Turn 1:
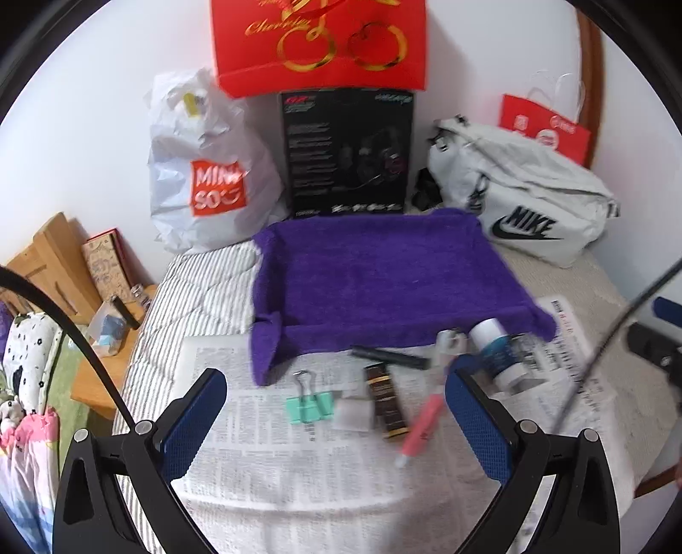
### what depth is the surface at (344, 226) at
Approx. 39.2 centimeters

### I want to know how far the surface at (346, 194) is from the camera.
Approx. 43.0 centimeters

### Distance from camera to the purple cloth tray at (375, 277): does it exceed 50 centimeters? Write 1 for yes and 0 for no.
0

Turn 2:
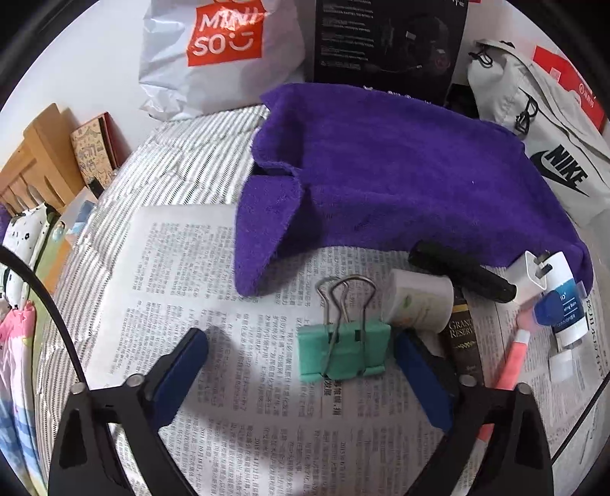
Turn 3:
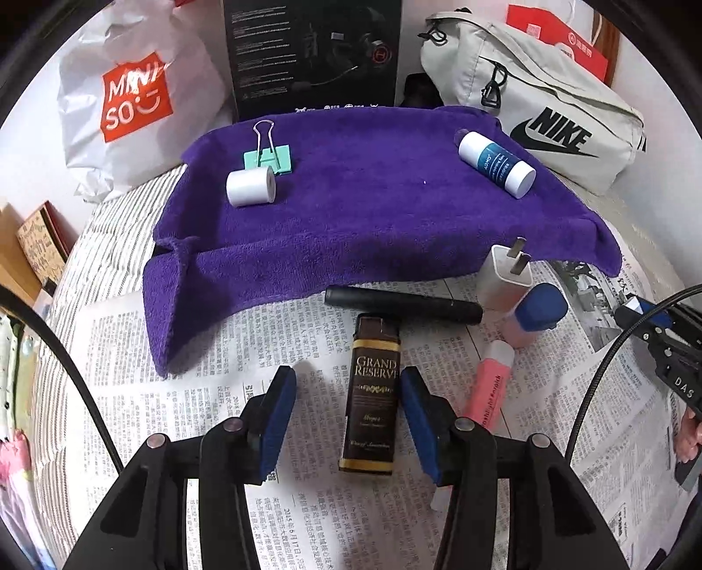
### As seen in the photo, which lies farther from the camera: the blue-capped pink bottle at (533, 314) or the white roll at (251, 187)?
The white roll

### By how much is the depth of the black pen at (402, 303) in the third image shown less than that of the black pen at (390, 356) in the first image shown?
11.7 centimeters

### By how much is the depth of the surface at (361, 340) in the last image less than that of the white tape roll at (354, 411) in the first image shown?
8.9 centimeters

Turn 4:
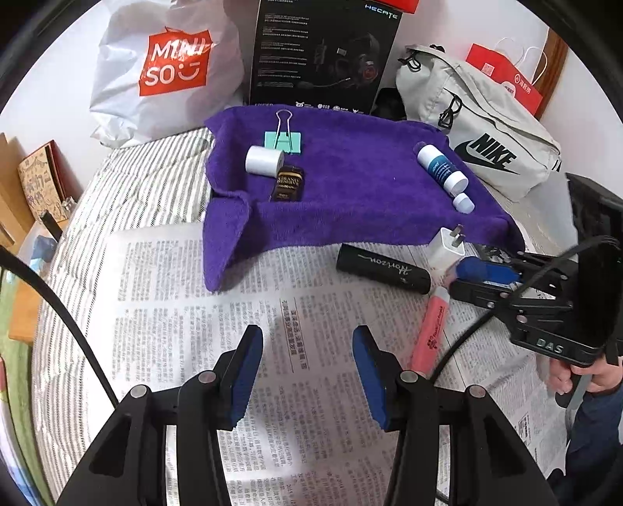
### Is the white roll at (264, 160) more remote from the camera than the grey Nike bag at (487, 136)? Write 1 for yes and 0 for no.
0

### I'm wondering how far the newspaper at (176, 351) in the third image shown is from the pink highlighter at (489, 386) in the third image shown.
Approx. 15.8 centimeters

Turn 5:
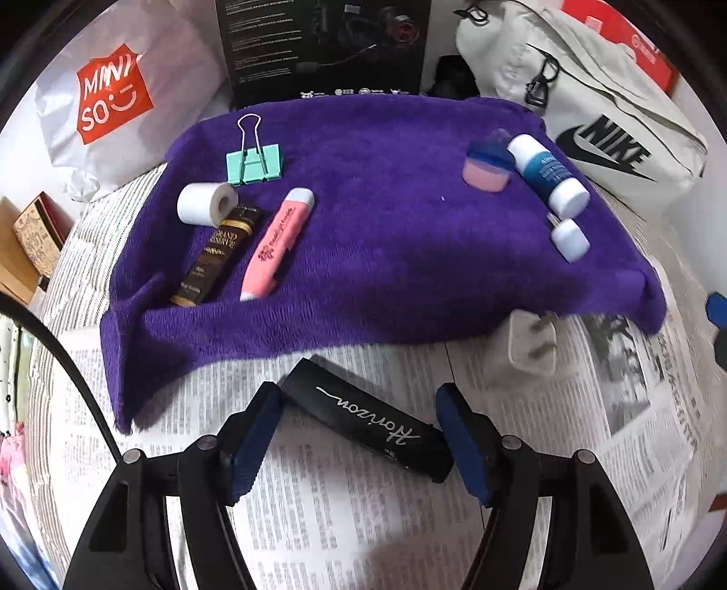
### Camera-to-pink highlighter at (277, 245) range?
Approx. 13.6 centimeters

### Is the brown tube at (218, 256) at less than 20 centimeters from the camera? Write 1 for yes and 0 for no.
1

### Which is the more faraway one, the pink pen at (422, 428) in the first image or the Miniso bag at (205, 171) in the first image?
The Miniso bag

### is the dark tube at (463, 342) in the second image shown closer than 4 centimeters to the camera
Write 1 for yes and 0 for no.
0

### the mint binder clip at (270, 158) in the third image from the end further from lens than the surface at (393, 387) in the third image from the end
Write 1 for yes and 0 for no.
1

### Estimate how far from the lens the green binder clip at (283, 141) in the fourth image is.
Approx. 24.2 centimeters

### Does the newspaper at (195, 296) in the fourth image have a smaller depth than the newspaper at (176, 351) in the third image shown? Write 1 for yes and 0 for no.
0

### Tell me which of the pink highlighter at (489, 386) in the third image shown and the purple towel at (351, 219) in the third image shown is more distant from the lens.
The purple towel

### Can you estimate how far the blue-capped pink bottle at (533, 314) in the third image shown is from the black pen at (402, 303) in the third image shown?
Approx. 6.7 centimeters

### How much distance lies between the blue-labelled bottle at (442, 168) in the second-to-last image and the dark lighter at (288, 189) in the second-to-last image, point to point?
Approx. 20.8 centimeters

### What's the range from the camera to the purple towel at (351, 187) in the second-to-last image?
Approx. 23.2 centimeters

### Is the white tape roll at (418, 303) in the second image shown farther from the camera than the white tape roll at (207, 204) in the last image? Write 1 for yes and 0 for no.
0

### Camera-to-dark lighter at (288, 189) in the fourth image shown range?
Approx. 20.0 centimeters

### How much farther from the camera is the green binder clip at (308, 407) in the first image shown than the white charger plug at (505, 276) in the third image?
9.5 centimeters

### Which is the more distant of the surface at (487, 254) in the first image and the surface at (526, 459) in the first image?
The surface at (487, 254) in the first image

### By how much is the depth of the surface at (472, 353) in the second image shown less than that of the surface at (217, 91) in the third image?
12.1 centimeters

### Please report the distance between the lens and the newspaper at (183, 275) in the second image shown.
Approx. 12.8 centimeters

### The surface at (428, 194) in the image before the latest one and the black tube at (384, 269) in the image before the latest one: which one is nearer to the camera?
The black tube at (384, 269) in the image before the latest one

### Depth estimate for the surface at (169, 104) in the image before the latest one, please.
Approx. 20.7 centimeters

